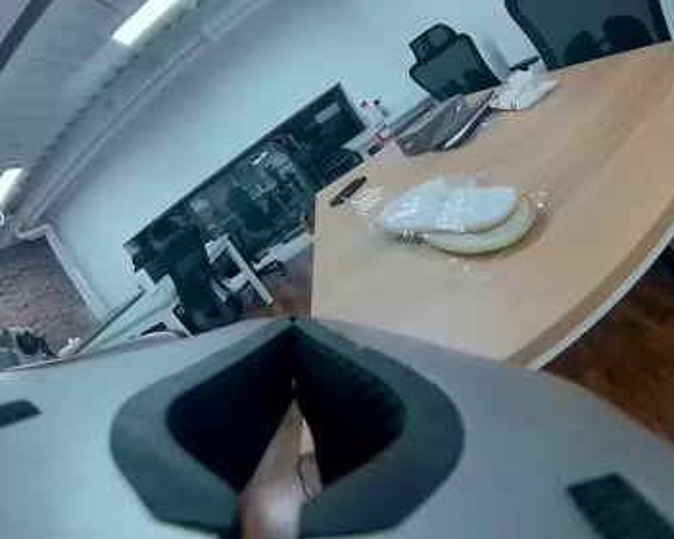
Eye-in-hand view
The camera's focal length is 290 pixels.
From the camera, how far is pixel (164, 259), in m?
1.530
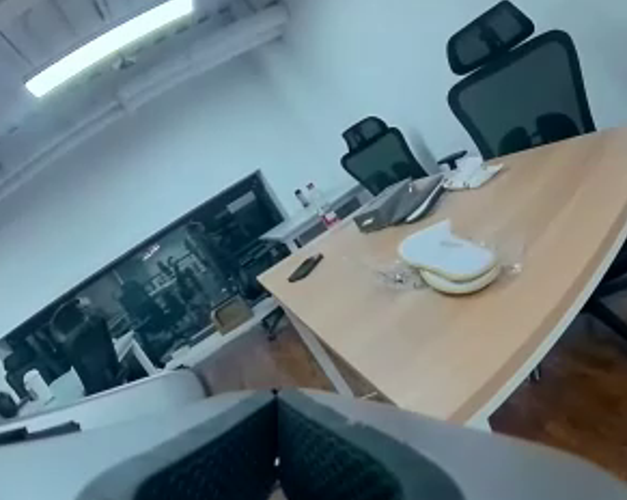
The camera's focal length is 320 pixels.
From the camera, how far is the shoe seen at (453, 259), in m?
0.508
